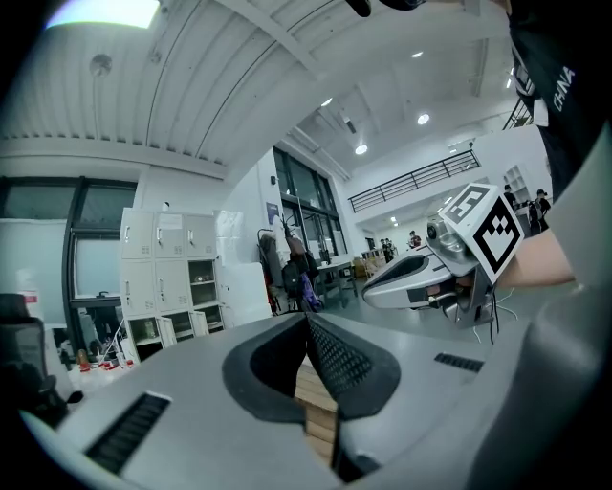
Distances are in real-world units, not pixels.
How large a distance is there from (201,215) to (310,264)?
189.8 centimetres

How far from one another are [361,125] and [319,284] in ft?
19.179

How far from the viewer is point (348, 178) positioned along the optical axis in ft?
23.278

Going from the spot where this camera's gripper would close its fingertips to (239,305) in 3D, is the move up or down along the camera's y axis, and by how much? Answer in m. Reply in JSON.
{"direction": "down", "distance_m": 0.619}

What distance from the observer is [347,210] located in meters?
6.523

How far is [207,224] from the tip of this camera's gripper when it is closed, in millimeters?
1689

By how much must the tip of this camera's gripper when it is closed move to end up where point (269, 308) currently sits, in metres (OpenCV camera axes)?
(-0.444, 0.751, 1.533)

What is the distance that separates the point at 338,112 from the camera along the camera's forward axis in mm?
3805

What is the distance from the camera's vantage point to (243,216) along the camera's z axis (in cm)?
187.4

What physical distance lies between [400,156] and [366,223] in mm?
3693

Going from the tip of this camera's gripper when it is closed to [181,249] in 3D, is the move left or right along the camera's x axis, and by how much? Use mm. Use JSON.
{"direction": "left", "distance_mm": 1184}

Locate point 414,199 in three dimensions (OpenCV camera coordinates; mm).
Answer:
(4769, -1877, 5314)

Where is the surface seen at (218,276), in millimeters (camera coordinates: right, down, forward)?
(-848, 330, 1278)

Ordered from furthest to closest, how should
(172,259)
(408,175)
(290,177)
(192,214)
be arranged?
1. (408,175)
2. (290,177)
3. (192,214)
4. (172,259)

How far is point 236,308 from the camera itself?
135.8 cm

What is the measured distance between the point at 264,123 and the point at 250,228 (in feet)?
5.152

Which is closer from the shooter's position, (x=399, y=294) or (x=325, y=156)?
(x=399, y=294)

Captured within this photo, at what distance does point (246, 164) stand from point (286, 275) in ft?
5.842

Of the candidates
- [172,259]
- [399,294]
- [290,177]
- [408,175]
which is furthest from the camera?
[408,175]

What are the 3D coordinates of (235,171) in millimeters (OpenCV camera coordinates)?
(-1108, -1131, 2054)

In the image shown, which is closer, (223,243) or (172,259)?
(172,259)

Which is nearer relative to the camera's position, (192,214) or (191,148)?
(192,214)

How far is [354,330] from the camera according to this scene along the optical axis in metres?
0.074

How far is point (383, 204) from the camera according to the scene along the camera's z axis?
19.976ft

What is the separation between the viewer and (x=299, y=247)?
229.8cm

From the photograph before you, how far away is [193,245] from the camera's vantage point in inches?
48.64

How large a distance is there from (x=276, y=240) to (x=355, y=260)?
3.417 m
